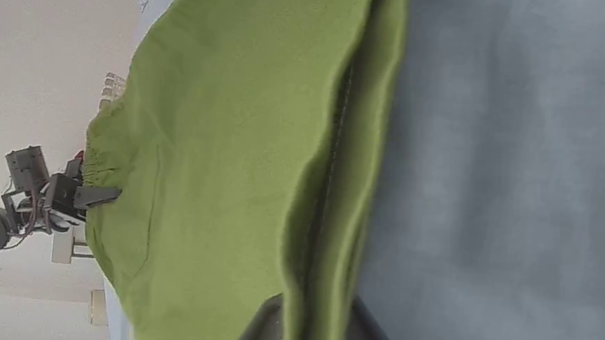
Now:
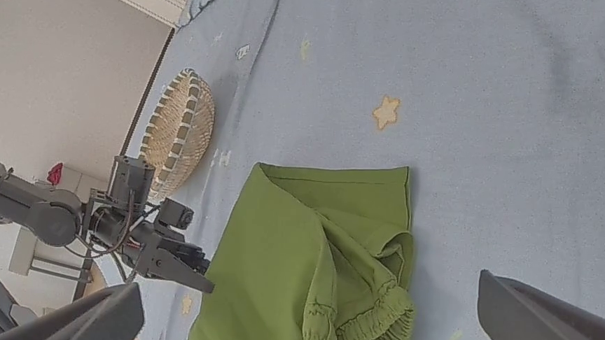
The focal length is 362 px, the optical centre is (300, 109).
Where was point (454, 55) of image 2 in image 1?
hidden
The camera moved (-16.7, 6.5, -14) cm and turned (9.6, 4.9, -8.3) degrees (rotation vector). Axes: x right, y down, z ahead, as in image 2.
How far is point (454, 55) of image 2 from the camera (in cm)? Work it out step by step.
Match in image 1: hidden, so can't triangulate
Estimated depth ≈ 32.2 cm
